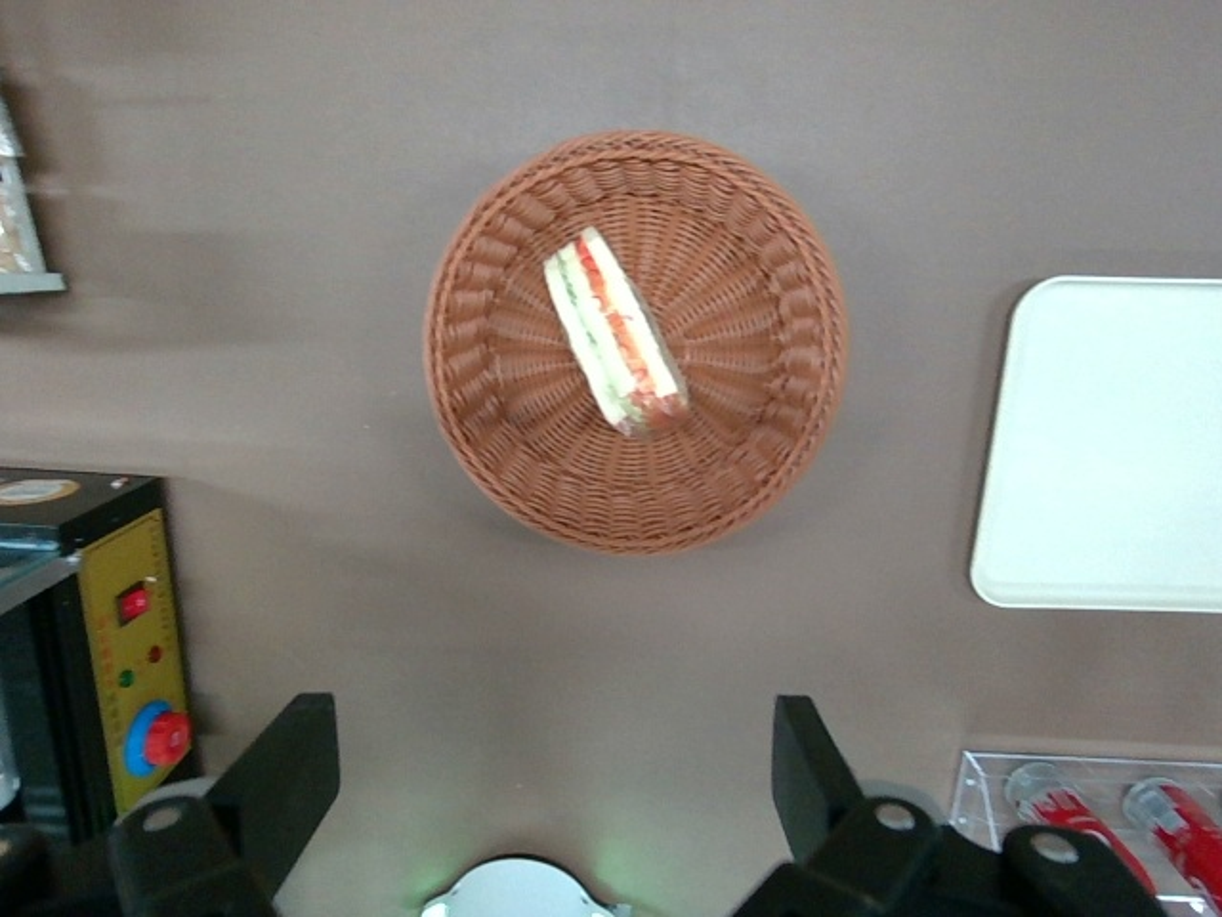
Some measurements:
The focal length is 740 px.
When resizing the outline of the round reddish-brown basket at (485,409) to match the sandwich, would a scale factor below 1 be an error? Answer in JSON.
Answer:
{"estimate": "no"}
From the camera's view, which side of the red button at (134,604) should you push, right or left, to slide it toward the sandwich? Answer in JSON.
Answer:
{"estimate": "left"}
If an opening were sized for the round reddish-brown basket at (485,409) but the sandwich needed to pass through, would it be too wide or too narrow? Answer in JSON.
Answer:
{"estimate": "too wide"}
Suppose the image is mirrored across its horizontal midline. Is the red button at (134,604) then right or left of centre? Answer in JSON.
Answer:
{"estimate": "left"}
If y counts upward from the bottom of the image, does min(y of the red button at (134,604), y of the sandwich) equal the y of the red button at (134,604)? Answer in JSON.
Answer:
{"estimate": "yes"}
